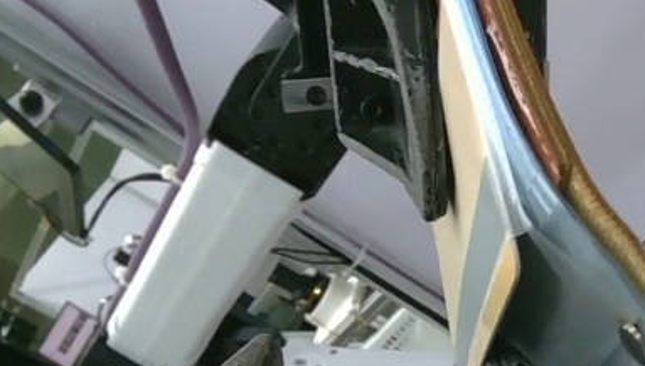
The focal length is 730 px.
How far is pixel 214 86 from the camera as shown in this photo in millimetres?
736

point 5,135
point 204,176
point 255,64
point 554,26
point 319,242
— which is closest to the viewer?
point 255,64

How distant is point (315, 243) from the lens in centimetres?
79.0

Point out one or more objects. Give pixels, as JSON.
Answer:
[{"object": "gold credit card", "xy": [474, 260]}]

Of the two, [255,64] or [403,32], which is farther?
[255,64]

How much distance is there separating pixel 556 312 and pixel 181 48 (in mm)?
647

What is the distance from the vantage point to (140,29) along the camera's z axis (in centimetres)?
72.4

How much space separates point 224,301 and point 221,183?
8.8cm

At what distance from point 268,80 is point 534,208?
210 millimetres

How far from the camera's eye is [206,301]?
0.416 metres

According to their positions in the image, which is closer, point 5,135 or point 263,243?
point 263,243

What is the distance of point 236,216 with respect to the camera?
0.371 meters

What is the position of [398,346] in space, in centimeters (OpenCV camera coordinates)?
(9.4, 20.0, 87.6)

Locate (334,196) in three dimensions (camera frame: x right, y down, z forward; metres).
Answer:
(0.014, 0.015, 0.768)

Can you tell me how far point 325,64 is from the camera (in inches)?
8.83

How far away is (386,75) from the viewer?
199 mm

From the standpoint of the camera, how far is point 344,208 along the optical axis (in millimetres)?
773

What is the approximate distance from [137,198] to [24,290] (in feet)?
11.179
